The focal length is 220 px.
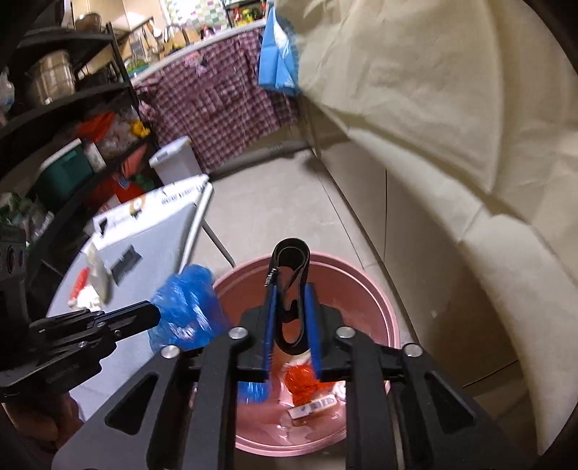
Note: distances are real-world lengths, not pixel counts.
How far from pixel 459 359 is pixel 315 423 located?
0.28 m

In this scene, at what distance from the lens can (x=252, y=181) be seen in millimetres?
1130

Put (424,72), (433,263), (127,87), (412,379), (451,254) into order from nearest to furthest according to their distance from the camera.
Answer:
1. (412,379)
2. (424,72)
3. (451,254)
4. (433,263)
5. (127,87)

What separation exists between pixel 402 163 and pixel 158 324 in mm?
221

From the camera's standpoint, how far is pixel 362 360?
0.205ft

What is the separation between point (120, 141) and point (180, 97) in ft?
1.29

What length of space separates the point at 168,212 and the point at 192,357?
1.369 ft

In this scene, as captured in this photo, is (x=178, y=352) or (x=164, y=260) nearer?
(x=178, y=352)

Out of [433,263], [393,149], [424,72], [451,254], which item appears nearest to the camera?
[424,72]

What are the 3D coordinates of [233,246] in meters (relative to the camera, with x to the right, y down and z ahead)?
(-0.206, 0.042, 0.802)

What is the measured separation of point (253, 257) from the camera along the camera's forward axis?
0.73m

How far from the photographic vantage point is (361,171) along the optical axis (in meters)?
0.42

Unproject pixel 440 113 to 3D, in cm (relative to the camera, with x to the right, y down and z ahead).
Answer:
(7.7, -6.2, 8.1)

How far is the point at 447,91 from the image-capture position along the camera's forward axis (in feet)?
0.22

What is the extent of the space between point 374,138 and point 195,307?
210mm

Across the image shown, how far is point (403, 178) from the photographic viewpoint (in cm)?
14.5

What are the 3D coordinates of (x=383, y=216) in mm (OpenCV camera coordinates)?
(169, -33, 370)

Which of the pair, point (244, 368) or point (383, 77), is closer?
point (244, 368)

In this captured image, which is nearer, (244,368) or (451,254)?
(244,368)

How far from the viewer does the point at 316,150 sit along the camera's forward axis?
0.89 metres

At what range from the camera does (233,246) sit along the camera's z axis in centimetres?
80.1

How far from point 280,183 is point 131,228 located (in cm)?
72.3

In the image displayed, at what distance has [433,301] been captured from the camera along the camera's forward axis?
9.37 inches
